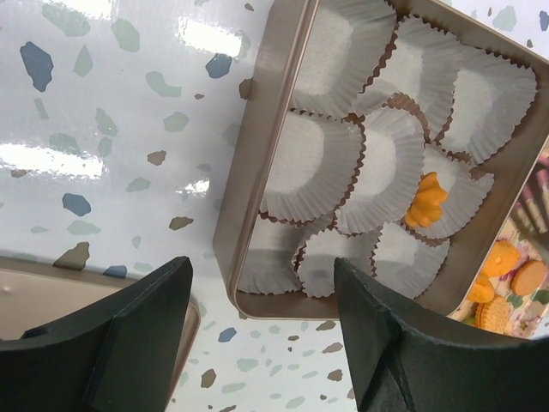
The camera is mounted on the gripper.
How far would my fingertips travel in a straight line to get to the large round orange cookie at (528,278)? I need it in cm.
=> 34.7cm
